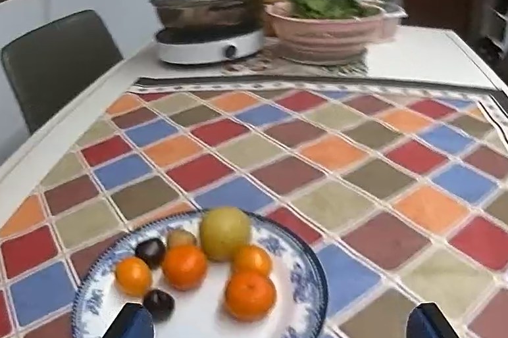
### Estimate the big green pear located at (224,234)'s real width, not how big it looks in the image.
approx. 46 mm

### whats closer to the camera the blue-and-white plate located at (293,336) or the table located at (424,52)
the blue-and-white plate

